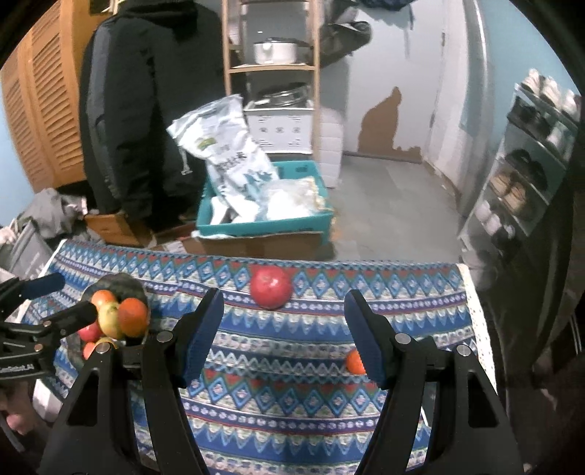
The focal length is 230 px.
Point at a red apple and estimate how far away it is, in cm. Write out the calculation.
Pixel: (271, 286)
Opposite edges: (271, 266), (271, 309)
Apparent size = 309 - 266 = 43 px
True size: about 7.0 cm
Depth = focal length * true size / apparent size = 230 * 7.0 / 43 = 37.4 cm
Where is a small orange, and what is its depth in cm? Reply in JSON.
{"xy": [132, 312], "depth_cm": 28.6}
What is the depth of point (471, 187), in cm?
95.7
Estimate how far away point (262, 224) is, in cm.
55.2
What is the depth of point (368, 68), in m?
1.09
